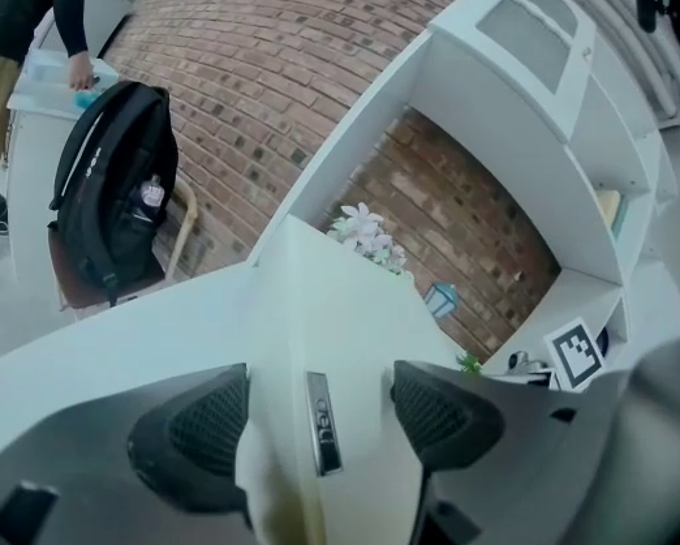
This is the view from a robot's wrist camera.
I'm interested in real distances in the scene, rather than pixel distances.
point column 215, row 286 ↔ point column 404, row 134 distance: 0.607 m
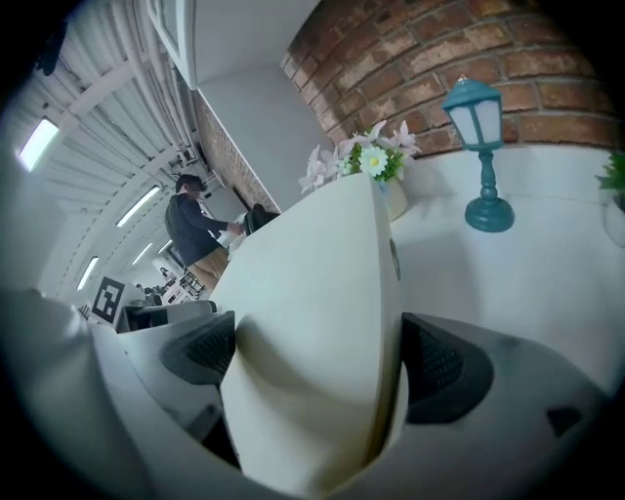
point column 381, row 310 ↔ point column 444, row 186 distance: 0.332 m
